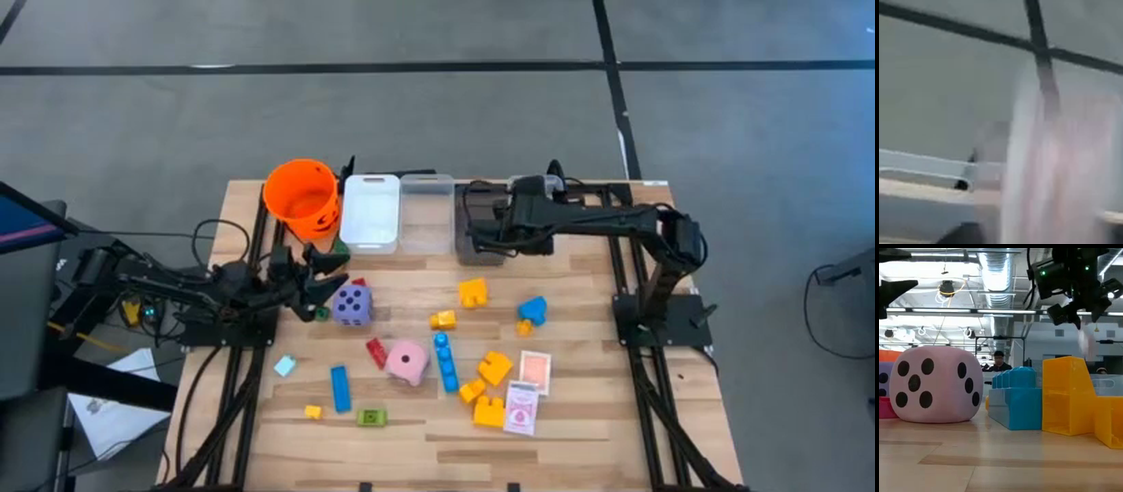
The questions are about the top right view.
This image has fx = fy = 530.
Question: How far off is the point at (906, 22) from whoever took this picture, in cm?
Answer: Approximately 193.2 centimetres

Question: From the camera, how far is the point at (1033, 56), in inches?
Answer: Approximately 82.0 inches

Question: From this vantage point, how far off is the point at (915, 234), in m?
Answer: Approximately 0.316 metres

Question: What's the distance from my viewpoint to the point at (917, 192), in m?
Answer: Approximately 0.302 metres

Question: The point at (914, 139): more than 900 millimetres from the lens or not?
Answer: Yes

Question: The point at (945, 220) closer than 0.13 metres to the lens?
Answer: No

